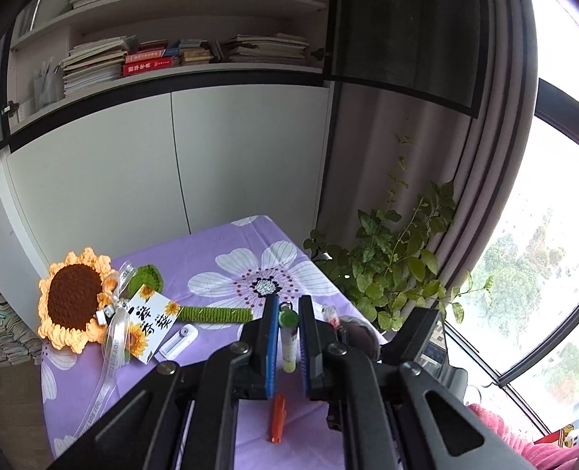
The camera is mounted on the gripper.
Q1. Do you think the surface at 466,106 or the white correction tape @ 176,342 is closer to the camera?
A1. Pretty sure it's the white correction tape @ 176,342.

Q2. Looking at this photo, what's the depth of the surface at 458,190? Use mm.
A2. 544mm, roughly.

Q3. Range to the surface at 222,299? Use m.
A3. It's 0.376m away.

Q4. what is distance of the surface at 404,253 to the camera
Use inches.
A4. The camera is 26.0in from the surface at 404,253.

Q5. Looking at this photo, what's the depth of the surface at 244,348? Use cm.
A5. 7.7cm.

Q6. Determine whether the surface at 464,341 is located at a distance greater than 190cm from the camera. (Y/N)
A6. N

